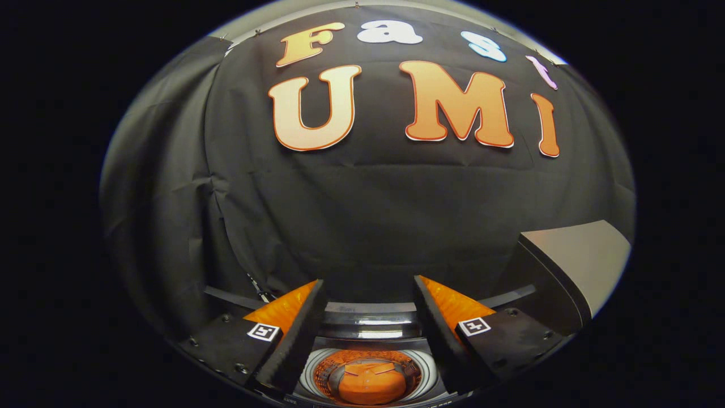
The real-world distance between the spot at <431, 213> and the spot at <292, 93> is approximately 65.0 cm.
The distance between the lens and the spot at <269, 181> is 57.8 cm.
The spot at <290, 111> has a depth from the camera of 48.1 cm.
